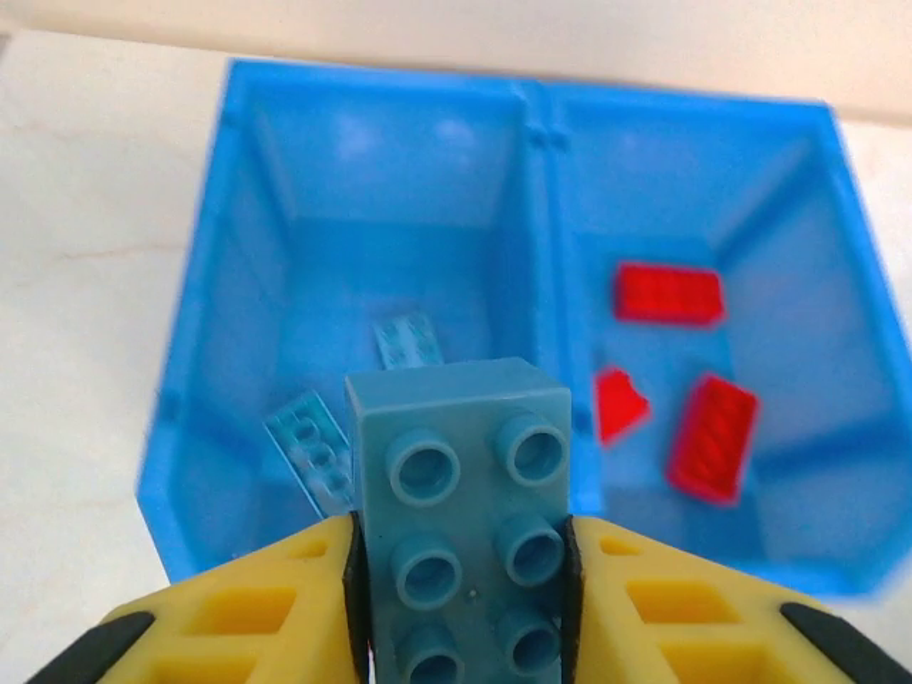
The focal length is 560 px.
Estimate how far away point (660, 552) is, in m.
0.077
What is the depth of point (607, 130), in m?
0.289
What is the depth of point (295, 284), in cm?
33.9
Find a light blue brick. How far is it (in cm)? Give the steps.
Position in the image: (460, 442)
Edge pixels: (364, 521), (562, 521)
Apparent size = 562 − 364 = 198 px
Actual size ≈ 2.9 cm
Depth = focal length × actual size ÷ apparent size = 560 × 2.9 ÷ 198 = 8.2 cm
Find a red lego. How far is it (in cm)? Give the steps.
Position in the image: (707, 463)
Edge pixels: (699, 498), (728, 382)
Apparent size = √((728 − 699)² + (498 − 382)²) = 120 px
Actual size ≈ 6.8 cm
Depth = focal length × actual size ÷ apparent size = 560 × 6.8 ÷ 120 = 31.7 cm
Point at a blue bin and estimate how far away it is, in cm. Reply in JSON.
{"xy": [476, 203], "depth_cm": 33.9}
